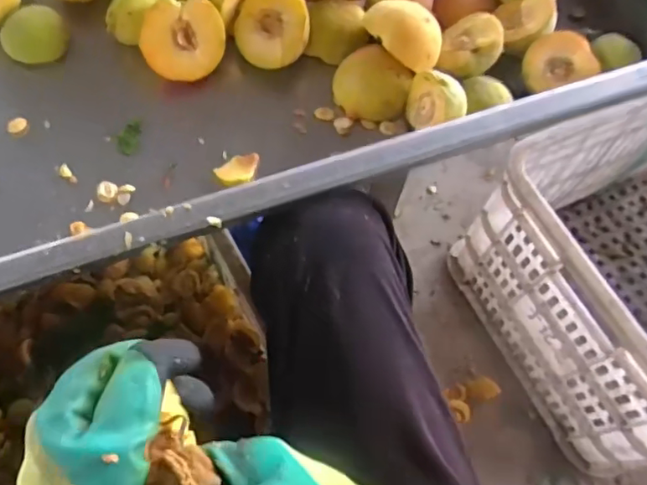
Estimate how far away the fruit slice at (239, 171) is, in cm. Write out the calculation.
Opposite edges: (212, 172), (260, 160)
True span ≈ 3.9 cm
Span in the image = √((260 − 212)² + (172 − 160)²) = 49 px
Focal length ≈ 570 px
Distance = focal length × true span ÷ span in the image = 570 × 3.9 ÷ 49 = 45.4 cm
